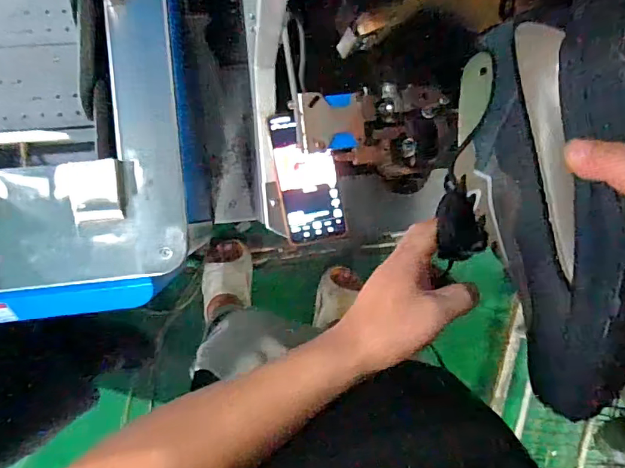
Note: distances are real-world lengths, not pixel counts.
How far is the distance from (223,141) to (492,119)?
925 millimetres

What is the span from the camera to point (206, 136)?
1.168 meters

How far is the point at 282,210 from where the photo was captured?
1.962 feet

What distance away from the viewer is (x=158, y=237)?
638mm

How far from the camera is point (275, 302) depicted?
139.3cm

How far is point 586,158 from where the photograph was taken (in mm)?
318

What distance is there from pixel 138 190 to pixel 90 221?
0.239 feet

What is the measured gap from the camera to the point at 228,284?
52.79 inches

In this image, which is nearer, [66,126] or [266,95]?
[266,95]

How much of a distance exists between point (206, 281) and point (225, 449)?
100.2cm

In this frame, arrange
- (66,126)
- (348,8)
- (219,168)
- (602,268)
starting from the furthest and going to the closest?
(219,168) → (66,126) → (348,8) → (602,268)

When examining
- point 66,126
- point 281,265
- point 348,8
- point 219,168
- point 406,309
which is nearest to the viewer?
point 406,309

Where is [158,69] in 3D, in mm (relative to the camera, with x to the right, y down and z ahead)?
(-212, -228, 632)

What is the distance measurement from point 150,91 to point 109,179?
0.134m

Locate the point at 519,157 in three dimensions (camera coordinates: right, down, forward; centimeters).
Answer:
(15.9, -5.9, 36.2)

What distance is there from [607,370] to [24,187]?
66.4cm

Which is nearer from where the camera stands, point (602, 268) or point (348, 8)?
point (602, 268)

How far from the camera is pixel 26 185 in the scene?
0.615m

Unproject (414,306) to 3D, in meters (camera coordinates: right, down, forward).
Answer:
(0.078, 0.055, 0.365)

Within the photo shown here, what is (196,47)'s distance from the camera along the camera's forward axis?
1.075m

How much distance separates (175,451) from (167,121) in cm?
44.3

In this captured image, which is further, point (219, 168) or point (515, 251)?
point (219, 168)

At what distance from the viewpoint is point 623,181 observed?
0.997 ft
